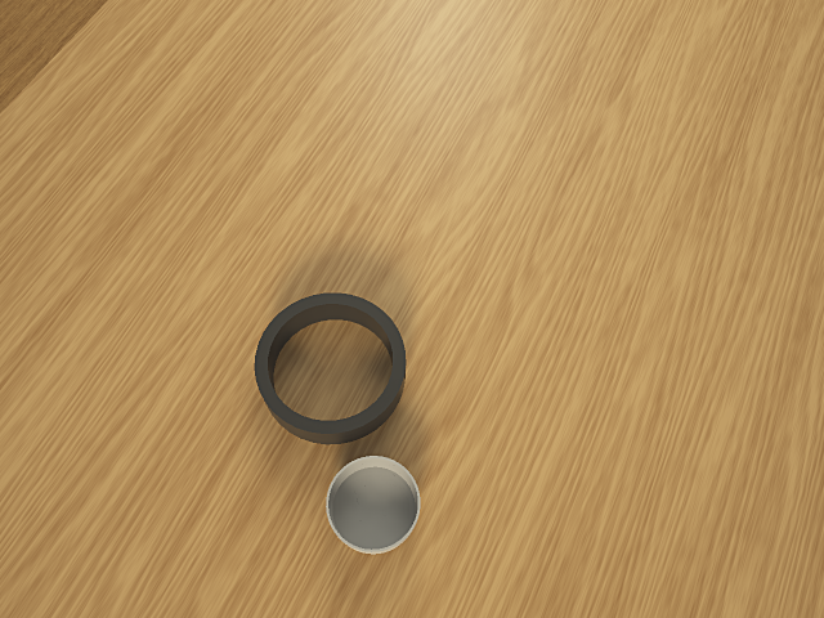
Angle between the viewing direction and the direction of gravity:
25°
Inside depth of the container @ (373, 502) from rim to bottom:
1.7 centimeters
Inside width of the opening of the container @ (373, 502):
5.0 centimeters
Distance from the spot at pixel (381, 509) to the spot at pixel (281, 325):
12.7 centimeters
